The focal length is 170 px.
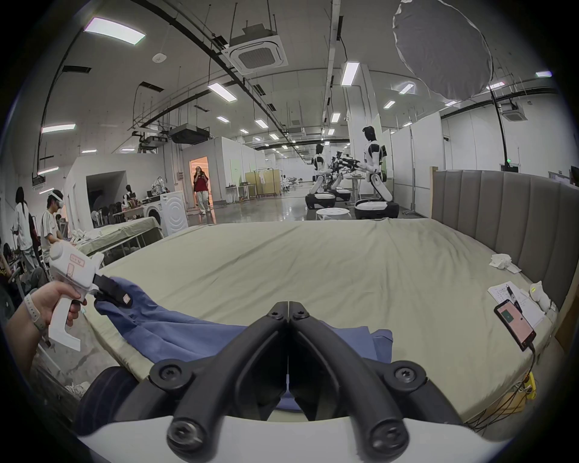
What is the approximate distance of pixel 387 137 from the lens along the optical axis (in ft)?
11.34

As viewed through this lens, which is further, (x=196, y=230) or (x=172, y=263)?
(x=196, y=230)

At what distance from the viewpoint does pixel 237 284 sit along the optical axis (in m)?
0.48

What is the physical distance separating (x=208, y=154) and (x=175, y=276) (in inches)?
307.93

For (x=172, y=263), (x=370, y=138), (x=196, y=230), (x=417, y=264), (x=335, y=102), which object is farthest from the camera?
(x=335, y=102)

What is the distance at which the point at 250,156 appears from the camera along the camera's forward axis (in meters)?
7.82

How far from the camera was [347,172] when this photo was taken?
447.0cm

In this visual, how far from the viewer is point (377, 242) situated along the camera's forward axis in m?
0.70

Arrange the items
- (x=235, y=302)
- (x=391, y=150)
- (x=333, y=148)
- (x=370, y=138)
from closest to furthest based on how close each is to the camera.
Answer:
(x=235, y=302) → (x=370, y=138) → (x=391, y=150) → (x=333, y=148)

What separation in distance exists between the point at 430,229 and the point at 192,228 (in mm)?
1727

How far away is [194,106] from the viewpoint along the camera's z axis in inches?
232.21

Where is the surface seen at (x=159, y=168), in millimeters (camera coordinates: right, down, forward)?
(-6070, -2941, 6162)

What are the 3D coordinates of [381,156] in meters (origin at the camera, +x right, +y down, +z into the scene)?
(1.366, -1.119, 2.155)

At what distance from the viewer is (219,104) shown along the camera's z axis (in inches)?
247.66

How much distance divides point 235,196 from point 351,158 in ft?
20.27

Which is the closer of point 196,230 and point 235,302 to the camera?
point 235,302

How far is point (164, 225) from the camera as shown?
2.35 metres

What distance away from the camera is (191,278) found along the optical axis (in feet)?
1.69

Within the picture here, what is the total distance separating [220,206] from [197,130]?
137.10 inches

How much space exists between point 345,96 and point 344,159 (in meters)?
4.76

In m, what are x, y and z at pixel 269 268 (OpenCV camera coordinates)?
(-0.068, 0.126, 0.569)

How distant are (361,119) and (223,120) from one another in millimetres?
6923

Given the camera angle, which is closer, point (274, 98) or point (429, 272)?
point (429, 272)
